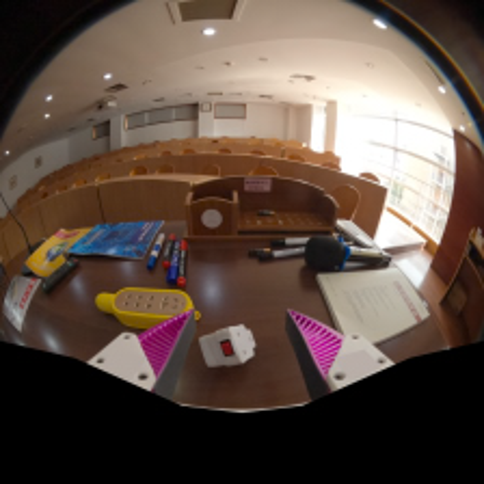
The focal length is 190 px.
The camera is 25 centimeters above the work surface.
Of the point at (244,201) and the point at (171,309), the point at (171,309) is lower.
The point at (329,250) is 5 centimeters above the work surface.
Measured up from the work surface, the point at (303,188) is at 12 centimeters.
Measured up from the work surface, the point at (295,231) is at 2 centimeters.
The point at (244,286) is 0 centimeters above the work surface.
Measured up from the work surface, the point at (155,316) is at 3 centimeters.
